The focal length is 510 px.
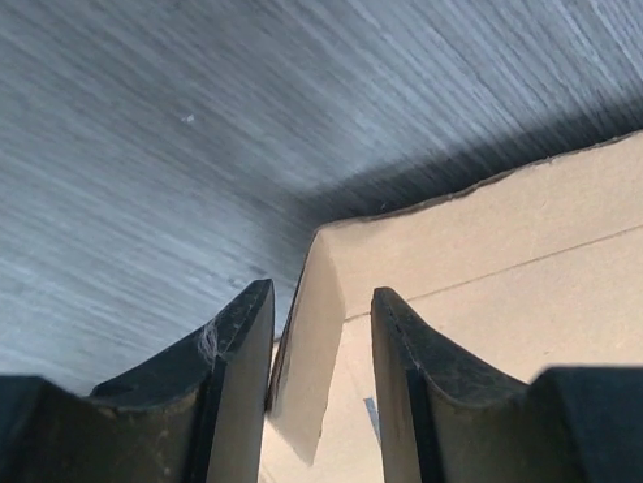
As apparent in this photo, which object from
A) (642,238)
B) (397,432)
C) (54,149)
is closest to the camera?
(397,432)

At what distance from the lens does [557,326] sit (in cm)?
23.4

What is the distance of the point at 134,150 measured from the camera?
14.3 centimetres

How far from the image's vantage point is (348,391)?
0.774 ft

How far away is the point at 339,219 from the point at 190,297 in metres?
0.060

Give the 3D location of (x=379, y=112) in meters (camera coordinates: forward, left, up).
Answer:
(0.151, -0.017, 0.038)

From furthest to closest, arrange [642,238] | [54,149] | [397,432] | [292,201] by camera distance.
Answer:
[642,238] > [292,201] > [54,149] > [397,432]

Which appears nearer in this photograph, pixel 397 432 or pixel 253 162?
pixel 397 432

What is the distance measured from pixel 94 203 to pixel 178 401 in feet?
0.351

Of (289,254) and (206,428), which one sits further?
(289,254)

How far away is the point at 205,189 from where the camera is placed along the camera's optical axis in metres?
0.156

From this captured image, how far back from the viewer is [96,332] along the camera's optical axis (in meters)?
0.185

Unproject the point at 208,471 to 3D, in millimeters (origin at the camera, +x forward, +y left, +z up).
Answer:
(72, 16, -33)

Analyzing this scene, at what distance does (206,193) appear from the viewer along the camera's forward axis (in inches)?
6.17

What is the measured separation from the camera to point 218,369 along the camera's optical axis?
84 mm

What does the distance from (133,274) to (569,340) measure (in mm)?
199

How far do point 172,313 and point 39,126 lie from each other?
3.15 inches

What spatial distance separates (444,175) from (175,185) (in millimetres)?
87

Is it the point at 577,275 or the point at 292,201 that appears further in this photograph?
the point at 577,275

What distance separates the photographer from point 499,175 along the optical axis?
17.5cm

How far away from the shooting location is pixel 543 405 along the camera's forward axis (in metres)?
0.040

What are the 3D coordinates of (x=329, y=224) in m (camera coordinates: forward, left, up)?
(0.174, -0.003, 0.006)

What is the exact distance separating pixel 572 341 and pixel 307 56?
0.192 meters
